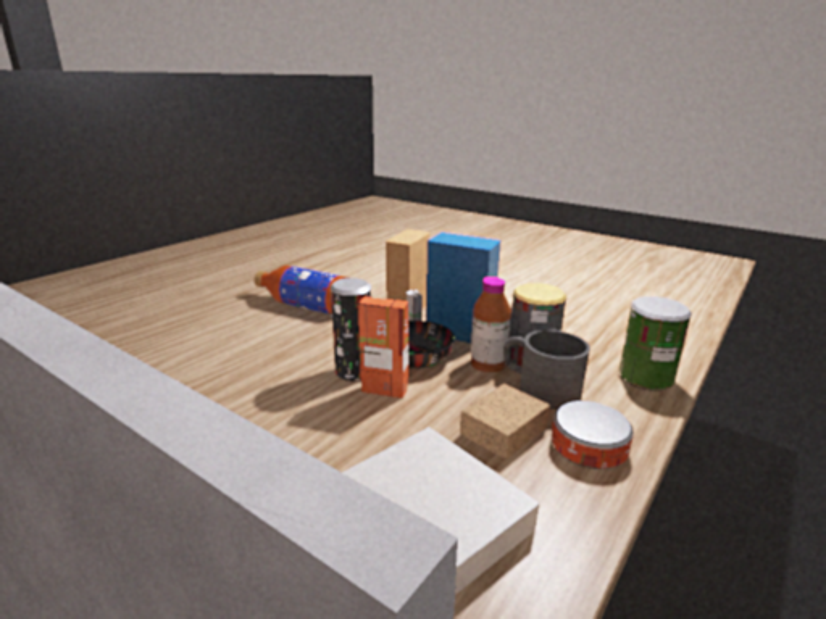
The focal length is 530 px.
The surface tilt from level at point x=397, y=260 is 90 degrees.
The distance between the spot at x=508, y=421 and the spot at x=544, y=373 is 4 inches.
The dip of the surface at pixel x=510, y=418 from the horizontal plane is 0 degrees.
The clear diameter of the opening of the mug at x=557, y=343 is 3 inches.
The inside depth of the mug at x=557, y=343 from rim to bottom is 3 inches.
